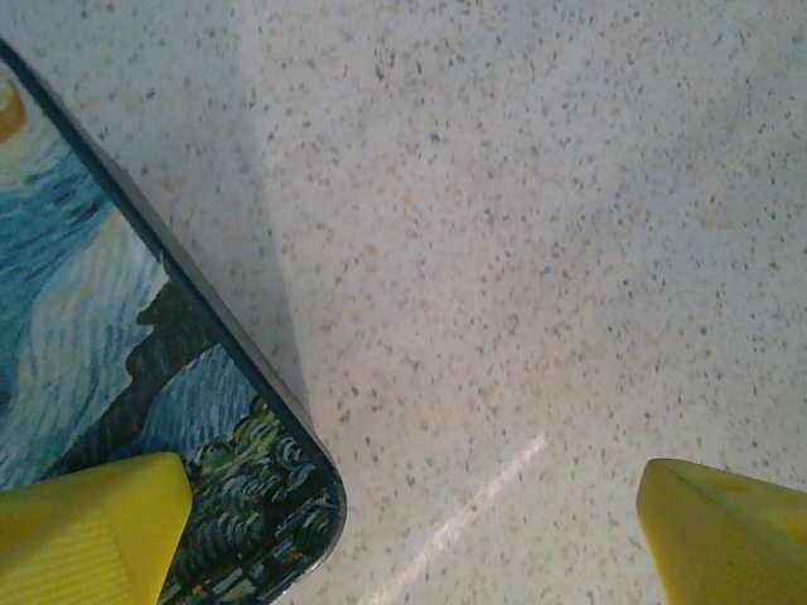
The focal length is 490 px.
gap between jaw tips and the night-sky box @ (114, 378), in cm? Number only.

6.0

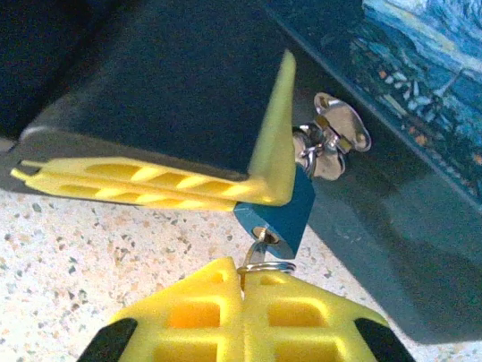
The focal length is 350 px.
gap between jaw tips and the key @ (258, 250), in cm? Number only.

0.9

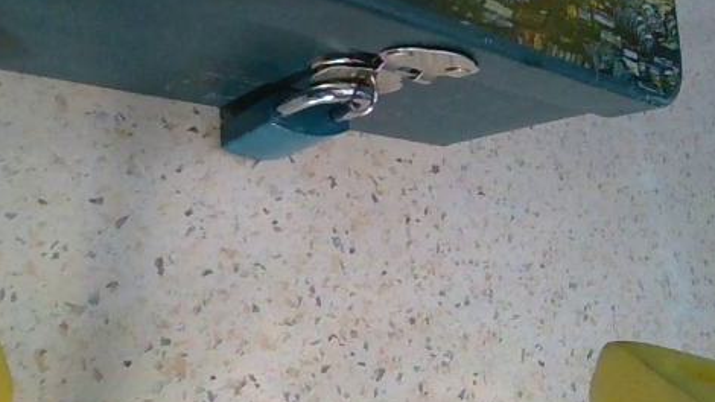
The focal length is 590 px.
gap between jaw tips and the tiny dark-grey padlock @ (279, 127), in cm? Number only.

6.1

